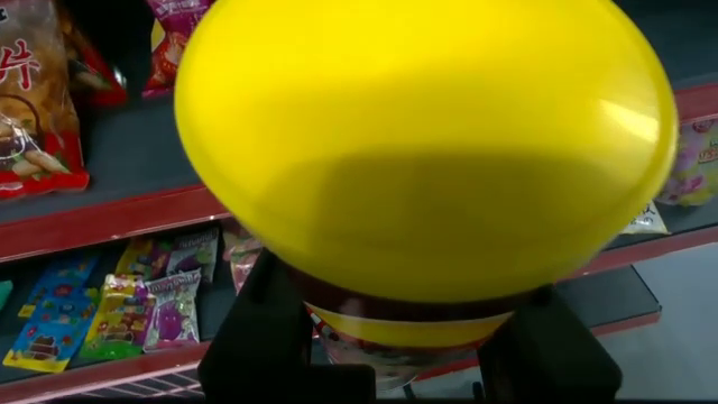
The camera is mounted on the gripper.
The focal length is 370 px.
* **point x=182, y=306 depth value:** 69.1 cm
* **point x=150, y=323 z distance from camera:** 70.2 cm
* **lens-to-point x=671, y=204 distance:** 77.8 cm
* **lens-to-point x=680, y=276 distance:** 122.6 cm
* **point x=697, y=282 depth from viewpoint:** 121.8 cm
